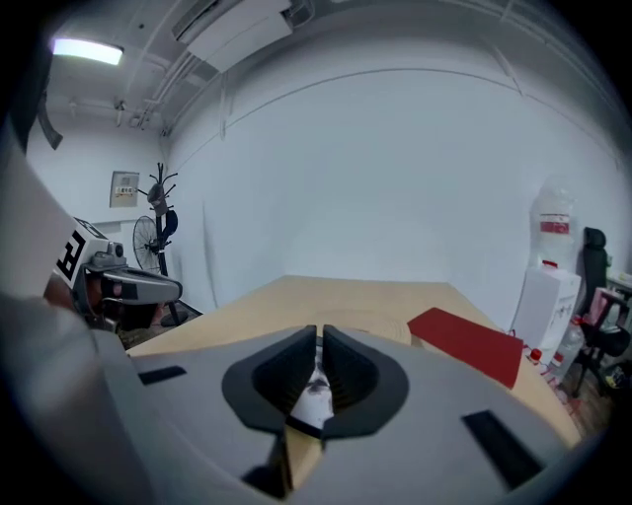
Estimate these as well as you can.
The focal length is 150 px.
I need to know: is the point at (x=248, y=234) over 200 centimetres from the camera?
No
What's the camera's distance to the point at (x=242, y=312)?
Approx. 52.2 centimetres
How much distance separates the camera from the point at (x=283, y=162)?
Approx. 92.1 centimetres
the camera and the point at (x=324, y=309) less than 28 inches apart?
Yes
